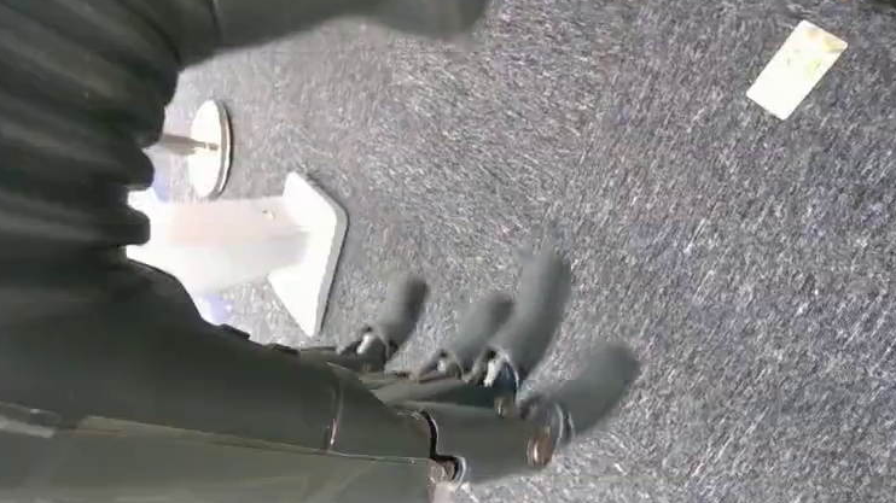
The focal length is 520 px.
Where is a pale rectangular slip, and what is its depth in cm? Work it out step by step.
Position in the image: (796, 69)
Edges: (775, 54), (816, 85)
Span in pixels = sqrt((816 - 775)**2 + (85 - 54)**2) = 51 px
Actual span ~ 5.6 cm
Distance = focal length * actual span / span in pixels = 520 * 5.6 / 51 = 57.1 cm
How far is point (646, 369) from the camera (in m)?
0.67
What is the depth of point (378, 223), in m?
1.03
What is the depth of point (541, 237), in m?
0.77
